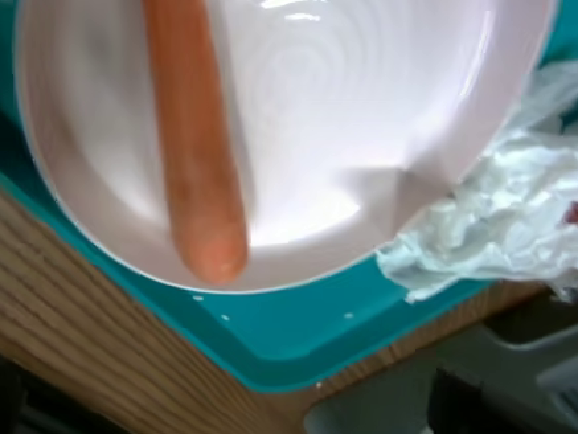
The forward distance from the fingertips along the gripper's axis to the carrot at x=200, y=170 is 2.6 in.
